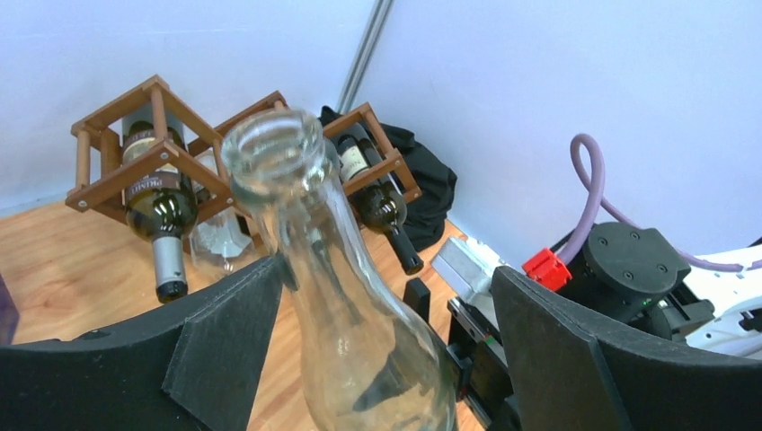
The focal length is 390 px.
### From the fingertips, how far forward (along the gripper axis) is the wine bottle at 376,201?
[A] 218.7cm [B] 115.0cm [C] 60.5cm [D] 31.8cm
D

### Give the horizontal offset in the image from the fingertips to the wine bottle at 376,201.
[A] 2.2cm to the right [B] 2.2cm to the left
B

